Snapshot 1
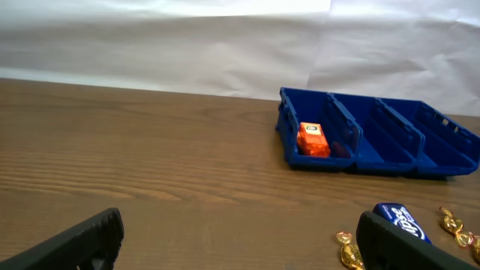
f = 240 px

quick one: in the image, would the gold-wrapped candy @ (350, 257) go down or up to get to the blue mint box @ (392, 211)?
Up

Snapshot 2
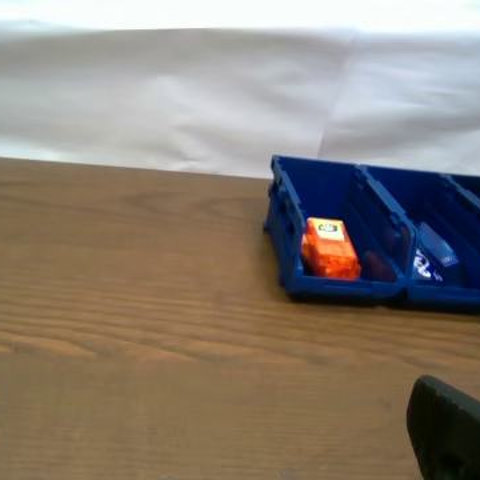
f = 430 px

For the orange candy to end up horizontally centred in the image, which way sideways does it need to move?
Left

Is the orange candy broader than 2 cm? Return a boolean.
True

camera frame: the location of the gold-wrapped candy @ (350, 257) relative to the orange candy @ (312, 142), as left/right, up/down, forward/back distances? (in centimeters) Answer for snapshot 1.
Right: 0.2 cm, down: 12.1 cm, back: 12.5 cm

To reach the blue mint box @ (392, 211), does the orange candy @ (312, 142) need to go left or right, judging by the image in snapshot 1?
Right

